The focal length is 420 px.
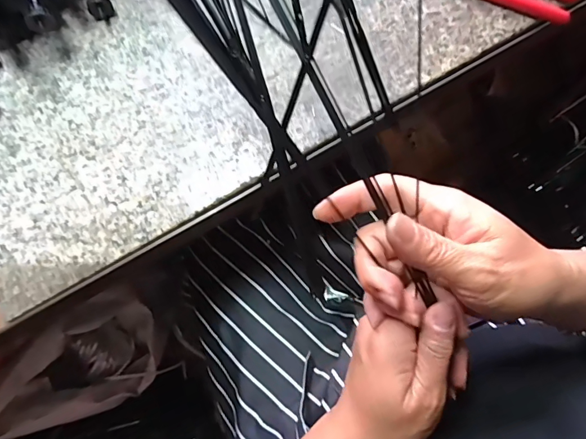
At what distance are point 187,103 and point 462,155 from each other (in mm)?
852

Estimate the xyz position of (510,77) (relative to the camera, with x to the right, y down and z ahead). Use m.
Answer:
(0.502, -0.326, 0.915)

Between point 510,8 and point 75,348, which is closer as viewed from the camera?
point 510,8

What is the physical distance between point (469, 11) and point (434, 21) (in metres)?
0.03

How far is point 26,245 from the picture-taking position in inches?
14.43

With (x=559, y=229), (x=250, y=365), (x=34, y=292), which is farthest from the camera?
(x=559, y=229)

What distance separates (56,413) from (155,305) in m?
0.23

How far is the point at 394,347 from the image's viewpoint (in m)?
0.23

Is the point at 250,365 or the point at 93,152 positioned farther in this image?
the point at 250,365

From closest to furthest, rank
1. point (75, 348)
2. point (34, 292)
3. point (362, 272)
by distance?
point (362, 272)
point (34, 292)
point (75, 348)

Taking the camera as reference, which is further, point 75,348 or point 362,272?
point 75,348

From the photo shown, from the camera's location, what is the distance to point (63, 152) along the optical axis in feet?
1.25

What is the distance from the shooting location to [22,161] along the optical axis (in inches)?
15.06

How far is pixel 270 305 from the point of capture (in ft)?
1.57

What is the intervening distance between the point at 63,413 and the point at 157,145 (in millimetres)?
584

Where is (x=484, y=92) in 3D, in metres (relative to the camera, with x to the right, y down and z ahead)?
(0.459, -0.302, 0.956)

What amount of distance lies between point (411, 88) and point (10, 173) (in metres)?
0.34

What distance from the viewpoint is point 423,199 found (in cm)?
21.3

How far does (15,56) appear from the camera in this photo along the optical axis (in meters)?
0.40

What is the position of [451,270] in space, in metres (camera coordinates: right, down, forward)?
(0.076, 0.024, 0.192)

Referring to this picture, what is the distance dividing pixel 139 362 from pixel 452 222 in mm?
738

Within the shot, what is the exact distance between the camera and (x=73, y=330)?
28.01 inches

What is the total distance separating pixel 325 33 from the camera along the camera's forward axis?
372 mm
